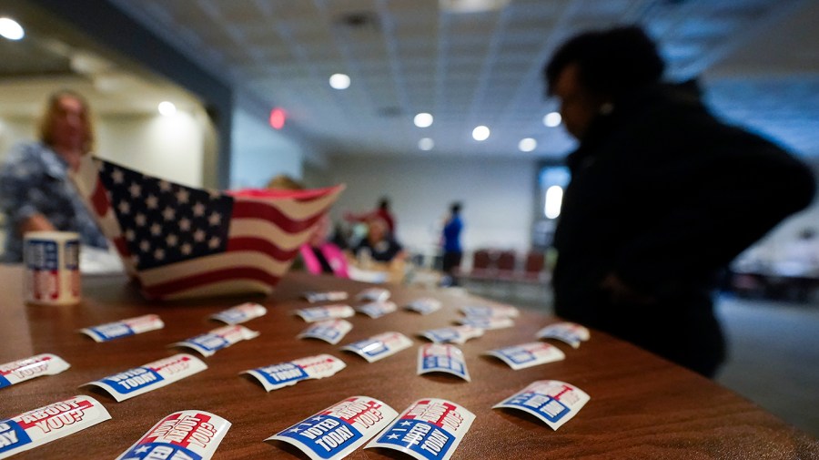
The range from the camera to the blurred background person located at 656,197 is 127.8 cm.
